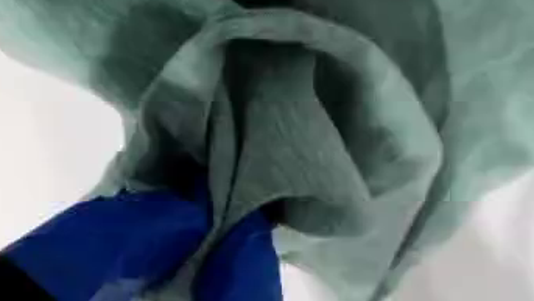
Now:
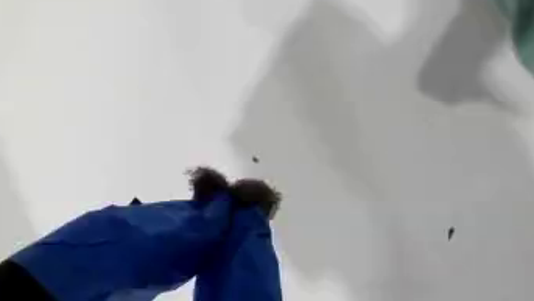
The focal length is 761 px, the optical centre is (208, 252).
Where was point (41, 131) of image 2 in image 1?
out of view
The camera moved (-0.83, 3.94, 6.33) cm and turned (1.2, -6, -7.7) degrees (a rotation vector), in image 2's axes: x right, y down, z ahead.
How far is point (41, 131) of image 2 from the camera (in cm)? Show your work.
Match in image 1: out of view, so can't triangulate
Depth by eye ≈ 25.6 cm
